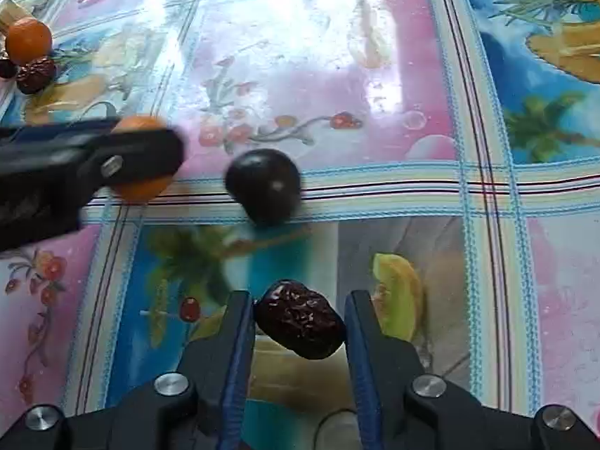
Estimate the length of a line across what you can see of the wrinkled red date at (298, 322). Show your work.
True size ≈ 1.8 cm
Opposite edges: (284, 347), (318, 292)
Size in the image = sqrt((318 - 284)^2 + (347 - 292)^2) = 65 px
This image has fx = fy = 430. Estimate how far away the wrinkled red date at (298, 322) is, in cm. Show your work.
Depth = focal length * true size / size in the image = 430 * 1.8 / 65 = 11.9 cm
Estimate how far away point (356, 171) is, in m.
0.162
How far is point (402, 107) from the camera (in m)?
0.172
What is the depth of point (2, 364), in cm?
15.4
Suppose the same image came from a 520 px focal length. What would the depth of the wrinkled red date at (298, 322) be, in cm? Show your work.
Depth = focal length * true size / size in the image = 520 * 1.8 / 65 = 14.4 cm
